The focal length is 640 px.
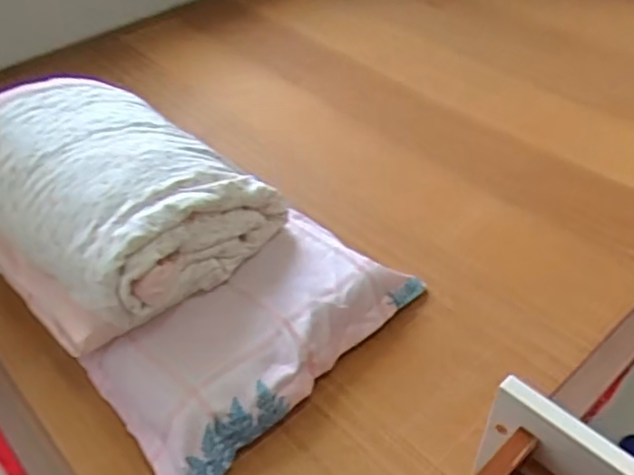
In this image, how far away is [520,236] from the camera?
1174 millimetres

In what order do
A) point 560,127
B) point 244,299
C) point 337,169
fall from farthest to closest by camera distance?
point 560,127 → point 337,169 → point 244,299

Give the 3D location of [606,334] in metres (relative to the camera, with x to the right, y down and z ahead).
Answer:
(0.438, 0.147, 1.000)

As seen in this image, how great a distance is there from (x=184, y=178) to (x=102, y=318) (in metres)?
0.230

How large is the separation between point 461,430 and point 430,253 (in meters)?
0.348

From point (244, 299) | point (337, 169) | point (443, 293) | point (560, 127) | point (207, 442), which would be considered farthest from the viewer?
point (560, 127)

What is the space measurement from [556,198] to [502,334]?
0.385 m

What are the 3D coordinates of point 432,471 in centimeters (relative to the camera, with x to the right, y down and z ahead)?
(14.6, 29.8, 82.4)

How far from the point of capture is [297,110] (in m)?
1.547

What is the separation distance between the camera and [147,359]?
33.44 inches

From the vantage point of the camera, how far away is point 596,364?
0.956 m

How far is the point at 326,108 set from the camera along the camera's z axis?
61.74 inches

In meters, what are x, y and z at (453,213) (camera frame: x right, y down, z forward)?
(0.250, -0.044, 1.199)

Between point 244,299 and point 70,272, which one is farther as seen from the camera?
point 244,299

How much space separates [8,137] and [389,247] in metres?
0.657

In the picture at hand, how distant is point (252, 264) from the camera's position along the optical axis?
98.1 centimetres

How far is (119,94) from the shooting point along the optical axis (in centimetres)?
116.3

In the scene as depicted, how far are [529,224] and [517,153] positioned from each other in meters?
0.338

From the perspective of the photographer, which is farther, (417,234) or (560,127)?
(560,127)

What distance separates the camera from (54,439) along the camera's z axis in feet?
2.826

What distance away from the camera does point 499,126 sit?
1621 mm

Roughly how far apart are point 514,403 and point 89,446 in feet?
1.877
